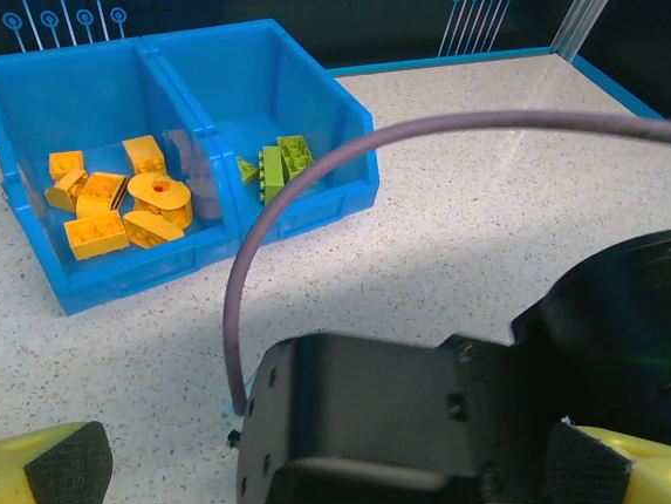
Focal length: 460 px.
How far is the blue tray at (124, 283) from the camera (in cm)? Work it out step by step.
True size ≈ 30.8 cm
Opposite edges: (6, 192), (336, 82)
Size in the image = √((336 − 6)² + (192 − 82)²) = 348 px
Depth = focal length × true size / size in the image = 460 × 30.8 / 348 = 40.7 cm
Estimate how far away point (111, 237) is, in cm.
41.2
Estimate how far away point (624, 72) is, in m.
0.80
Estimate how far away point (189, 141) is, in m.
0.40
